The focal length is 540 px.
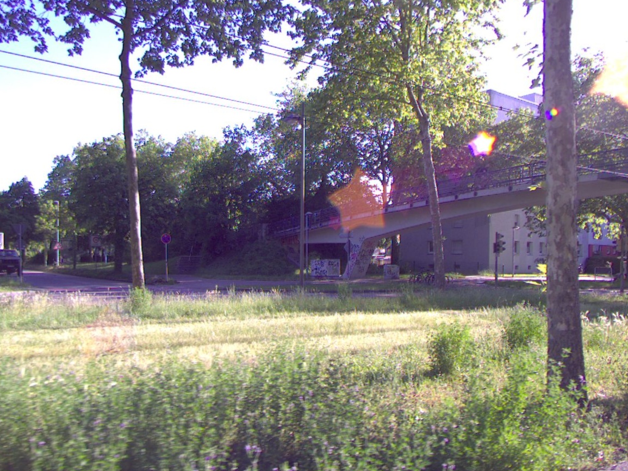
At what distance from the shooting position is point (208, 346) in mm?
7769

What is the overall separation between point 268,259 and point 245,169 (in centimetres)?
945

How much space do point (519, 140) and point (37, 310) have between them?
1798 inches

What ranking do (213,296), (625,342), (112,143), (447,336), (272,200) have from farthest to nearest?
(272,200) > (112,143) > (213,296) > (625,342) > (447,336)

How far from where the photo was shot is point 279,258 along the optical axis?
40907mm

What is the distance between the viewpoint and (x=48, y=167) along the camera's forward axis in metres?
74.0

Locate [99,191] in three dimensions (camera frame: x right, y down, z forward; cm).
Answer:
(-1449, -290, 3499)

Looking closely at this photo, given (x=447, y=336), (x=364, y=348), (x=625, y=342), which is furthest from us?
(x=625, y=342)

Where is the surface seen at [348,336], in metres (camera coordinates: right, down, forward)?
(0.56, 1.66, 9.14)

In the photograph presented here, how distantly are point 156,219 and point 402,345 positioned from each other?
40.2 metres

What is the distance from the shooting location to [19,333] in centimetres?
859

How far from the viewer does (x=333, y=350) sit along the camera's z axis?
7.03 metres

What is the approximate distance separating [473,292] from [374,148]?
121 ft

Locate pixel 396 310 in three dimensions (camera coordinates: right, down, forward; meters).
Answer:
(2.10, 1.86, 14.10)

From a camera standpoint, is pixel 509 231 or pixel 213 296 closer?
pixel 213 296

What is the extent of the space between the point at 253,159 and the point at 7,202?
34.7m

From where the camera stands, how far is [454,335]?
6.72 meters

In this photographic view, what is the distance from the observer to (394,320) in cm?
1138

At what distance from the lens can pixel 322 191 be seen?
5221 cm

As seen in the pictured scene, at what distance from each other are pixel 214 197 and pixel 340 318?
115ft

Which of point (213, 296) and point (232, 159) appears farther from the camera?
point (232, 159)

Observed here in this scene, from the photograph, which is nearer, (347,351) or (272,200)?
(347,351)

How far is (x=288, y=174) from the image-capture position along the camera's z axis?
43.8 metres
